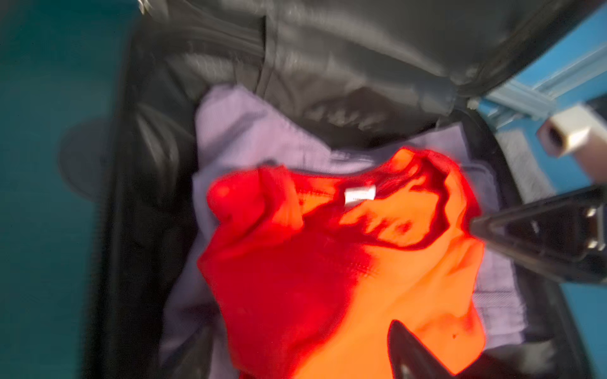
Operator: Compute the depth of the surface at (50,136) in camera coordinates. Round it.
Robot: 6 inches
Operator: Guess how far the surface at (250,104) is from the lens. Round it.
Robot: 6 inches
Operator: Which has more distance from the camera: the surface at (342,122) or the surface at (356,69)?
Robot: the surface at (342,122)
Operator: Can you measure the surface at (342,122) to the surface at (250,104)? Round it.
Robot: 4 inches
Operator: What's the length of the vector from the surface at (372,28) to the surface at (50,136)? Round it.
Robot: 10 inches
Operator: What's the camera's distance to the surface at (193,93)? Round it.
Robot: 6 inches
Operator: Less than 15 inches between the lens and the surface at (372,28)? (Y/N)
Robot: Y
Operator: the camera and the surface at (380,36) more than 2.9 inches apart? (Y/N)
Robot: Y
